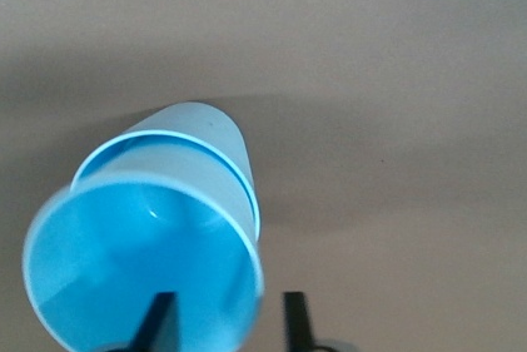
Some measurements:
distance left right from fingers to the nested cups near column 148, row 263?
left by 1.6 inches
Along the gripper's forward direction, how far do the fingertips have left to the nested cups near column 148, row 263?
approximately 2.2 inches
